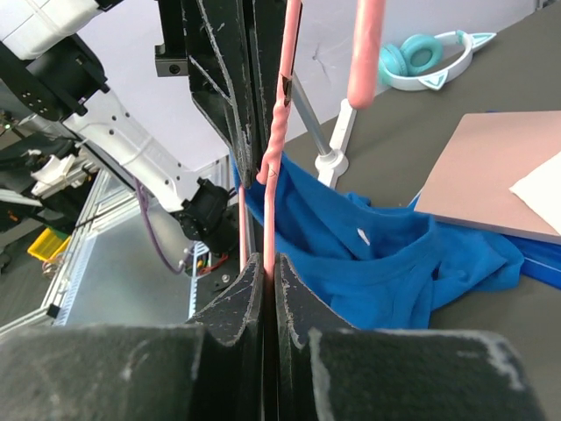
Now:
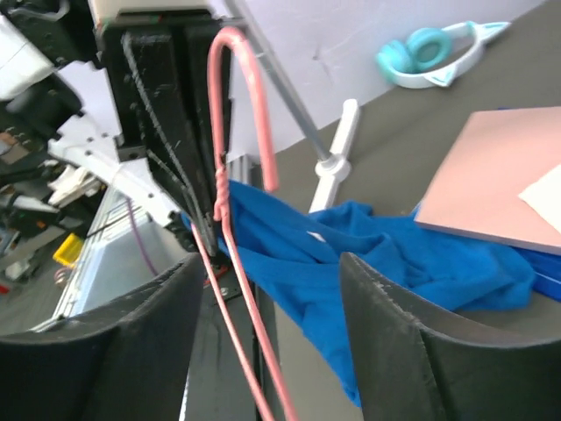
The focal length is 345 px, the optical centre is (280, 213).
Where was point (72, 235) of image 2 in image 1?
[48, 229]
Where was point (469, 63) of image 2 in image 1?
[459, 69]
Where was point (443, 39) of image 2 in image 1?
[435, 46]
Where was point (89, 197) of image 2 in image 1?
[75, 189]
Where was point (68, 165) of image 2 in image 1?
[53, 155]
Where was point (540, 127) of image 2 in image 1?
[526, 129]
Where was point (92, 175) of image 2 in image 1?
[78, 167]
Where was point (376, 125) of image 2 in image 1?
[372, 124]
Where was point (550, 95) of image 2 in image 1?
[533, 101]
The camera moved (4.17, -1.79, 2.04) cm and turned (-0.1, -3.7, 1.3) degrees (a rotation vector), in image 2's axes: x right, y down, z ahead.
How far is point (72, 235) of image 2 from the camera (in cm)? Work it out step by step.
Match in image 1: (48, 229)
Lens distortion: small
Corrected for the turn = (48, 229) rotated by (0.1, 3.7, -1.3) degrees = (79, 233)
Parallax in x = 79 − 72 = 7 px, too small to triangulate
Estimated depth ≈ 277.1 cm
